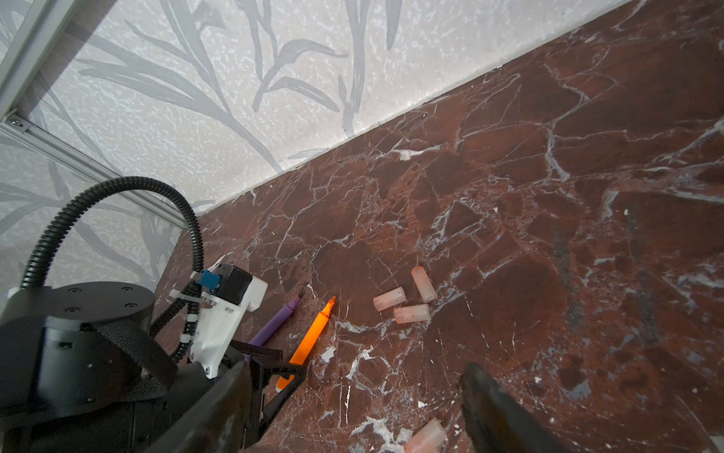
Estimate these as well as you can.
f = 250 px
Measured in 3D, the distance from the spot at (563,433) to the spot at (77,273) is 86.5 cm.
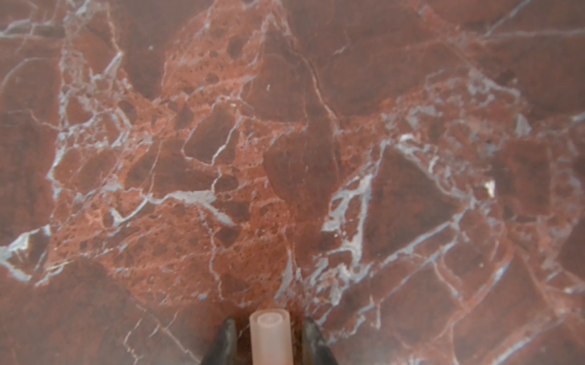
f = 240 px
Measured in 3D, the distance from the spot at (235,314) to the spot at (372,54) is 12.1 cm.
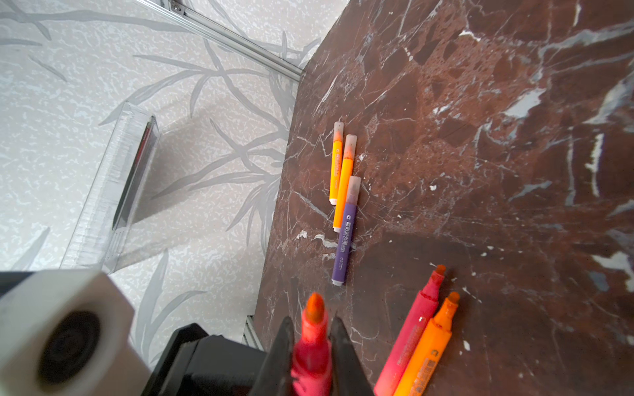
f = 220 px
Measured in 3D, the distance from the spot at (217,70) to the spot at (163,376) is 72.4 cm.
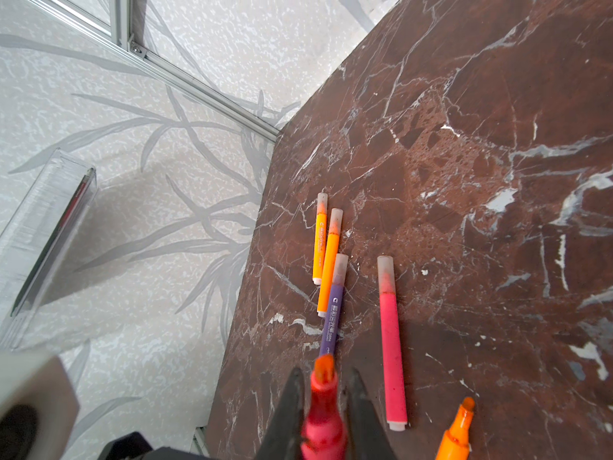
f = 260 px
Measured in 3D, the distance from the spot at (287,173) to the spot at (17,188) is 49.5 cm.
